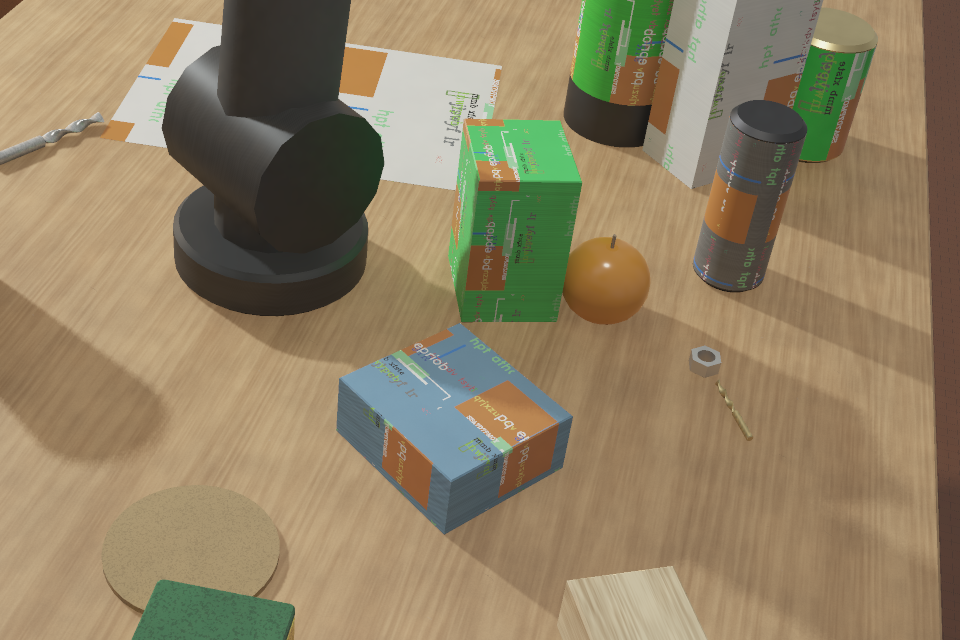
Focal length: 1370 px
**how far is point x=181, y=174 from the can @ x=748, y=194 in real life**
Somewhere around 42.3 cm.

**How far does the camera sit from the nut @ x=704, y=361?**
I'd say 91.6 cm.

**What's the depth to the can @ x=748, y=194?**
About 94.0 cm.

